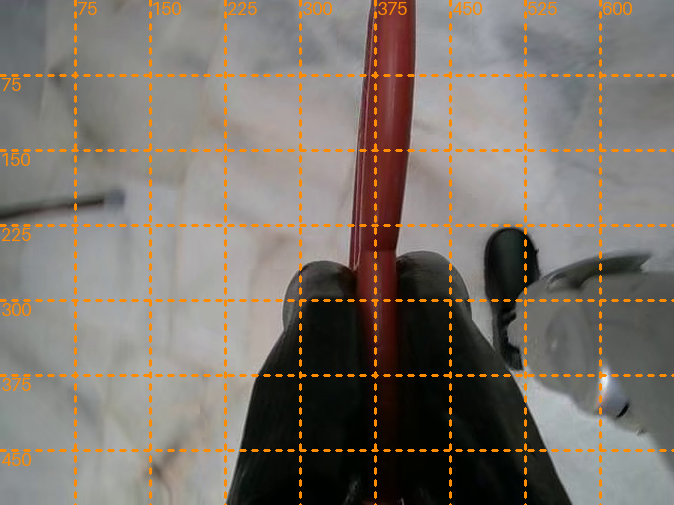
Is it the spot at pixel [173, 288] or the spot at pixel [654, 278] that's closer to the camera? the spot at pixel [654, 278]
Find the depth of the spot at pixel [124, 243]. 759 mm
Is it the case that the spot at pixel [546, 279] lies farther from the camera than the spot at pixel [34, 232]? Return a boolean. false
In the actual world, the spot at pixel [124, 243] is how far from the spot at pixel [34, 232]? 223 mm
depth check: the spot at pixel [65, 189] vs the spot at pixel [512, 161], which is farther the spot at pixel [65, 189]
